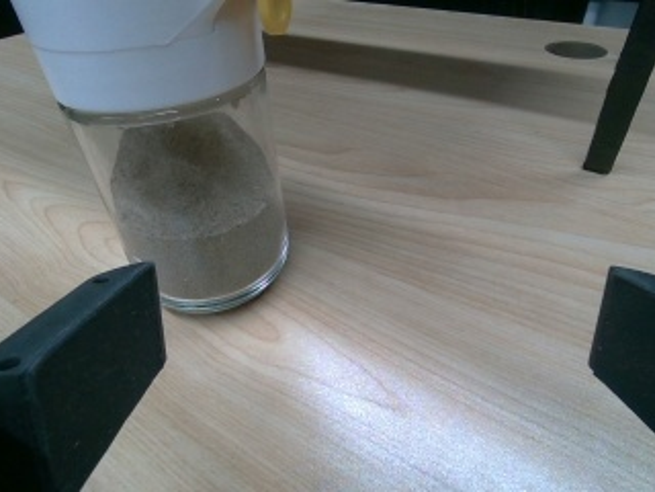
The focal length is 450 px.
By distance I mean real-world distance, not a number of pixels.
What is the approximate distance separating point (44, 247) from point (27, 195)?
0.050 m

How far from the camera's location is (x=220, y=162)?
0.129 m

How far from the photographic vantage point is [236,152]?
0.130 m

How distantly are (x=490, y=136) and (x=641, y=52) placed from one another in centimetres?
8.8

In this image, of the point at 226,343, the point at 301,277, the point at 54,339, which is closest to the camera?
the point at 54,339

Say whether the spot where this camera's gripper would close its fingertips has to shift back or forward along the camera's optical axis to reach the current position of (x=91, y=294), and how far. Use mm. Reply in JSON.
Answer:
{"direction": "back", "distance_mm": 37}

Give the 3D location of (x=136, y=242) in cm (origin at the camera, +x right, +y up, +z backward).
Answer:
(-6.2, 0.1, -14.5)

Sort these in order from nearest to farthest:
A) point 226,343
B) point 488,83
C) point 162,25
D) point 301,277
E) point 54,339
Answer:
1. point 54,339
2. point 162,25
3. point 226,343
4. point 301,277
5. point 488,83

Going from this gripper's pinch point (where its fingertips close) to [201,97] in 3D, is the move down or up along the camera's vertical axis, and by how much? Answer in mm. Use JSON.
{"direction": "up", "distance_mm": 45}

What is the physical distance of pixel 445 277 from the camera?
17.5cm

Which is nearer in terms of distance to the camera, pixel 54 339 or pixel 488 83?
pixel 54 339

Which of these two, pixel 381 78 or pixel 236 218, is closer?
pixel 236 218

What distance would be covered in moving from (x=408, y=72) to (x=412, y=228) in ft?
0.641

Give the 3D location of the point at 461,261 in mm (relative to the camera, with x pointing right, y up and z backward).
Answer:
(55, -6, -182)

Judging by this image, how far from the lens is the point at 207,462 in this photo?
12.4 cm

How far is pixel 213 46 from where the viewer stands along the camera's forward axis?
0.358ft

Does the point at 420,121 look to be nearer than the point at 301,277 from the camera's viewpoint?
No

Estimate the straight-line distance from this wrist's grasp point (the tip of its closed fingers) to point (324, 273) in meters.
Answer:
0.068

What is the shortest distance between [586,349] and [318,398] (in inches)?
3.59

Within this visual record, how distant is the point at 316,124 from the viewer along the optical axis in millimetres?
282

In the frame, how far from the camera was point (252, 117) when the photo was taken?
0.428 ft

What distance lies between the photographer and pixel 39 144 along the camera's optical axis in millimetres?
273

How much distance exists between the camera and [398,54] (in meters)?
0.379

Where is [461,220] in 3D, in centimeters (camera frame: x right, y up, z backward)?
(6.1, 1.2, -20.3)

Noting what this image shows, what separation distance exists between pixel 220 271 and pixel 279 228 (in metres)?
0.027

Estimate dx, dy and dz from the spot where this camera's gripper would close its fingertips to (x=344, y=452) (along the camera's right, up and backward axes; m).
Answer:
(-0.006, -0.051, -0.012)

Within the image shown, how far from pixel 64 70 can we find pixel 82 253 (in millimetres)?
105
